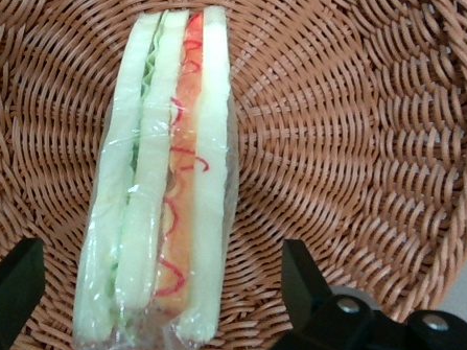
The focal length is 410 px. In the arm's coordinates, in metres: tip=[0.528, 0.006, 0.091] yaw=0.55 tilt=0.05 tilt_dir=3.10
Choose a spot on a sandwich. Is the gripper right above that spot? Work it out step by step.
Sandwich: pixel (162, 194)
Where the gripper would land: (166, 244)
Offset right in the picture ≈ 0.000 m
Offset up in the picture ≈ 0.026 m
Picture right, in the arm's axes = (cos(yaw), sin(yaw)) = (cos(0.55), sin(0.55)) = (0.853, 0.523)
Picture up, in the arm's axes = (-sin(yaw), cos(yaw)) = (-0.523, 0.853)
Move = offset right × picture right + offset up × picture up = 0.000 × (0.853, 0.523) + 0.026 × (-0.523, 0.853) = (-0.014, 0.022) m
Target = tip + move = (0.528, 0.006) + (-0.014, 0.022) = (0.514, 0.028) m
Length of the move = √((-0.014)² + 0.022²) = 0.026 m
Lined up (within 0.02 m)? 0.026 ≥ 0.02, so no
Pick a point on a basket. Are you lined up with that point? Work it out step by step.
Basket: pixel (362, 67)
Where the gripper would land: (166, 244)
Offset right in the picture ≈ 0.101 m
Offset up in the picture ≈ 0.069 m
Picture right, in the arm's axes = (cos(yaw), sin(yaw)) = (cos(0.55), sin(0.55)) = (0.853, 0.523)
Picture up, in the arm's axes = (-sin(yaw), cos(yaw)) = (-0.523, 0.853)
Move = offset right × picture right + offset up × picture up = 0.101 × (0.853, 0.523) + 0.069 × (-0.523, 0.853) = (0.050, 0.112) m
Target = tip + move = (0.528, 0.006) + (0.050, 0.112) = (0.578, 0.118) m
Length of the move = √(0.050² + 0.112²) = 0.123 m
Lined up (within 0.02 m)? 0.123 ≥ 0.02, so no
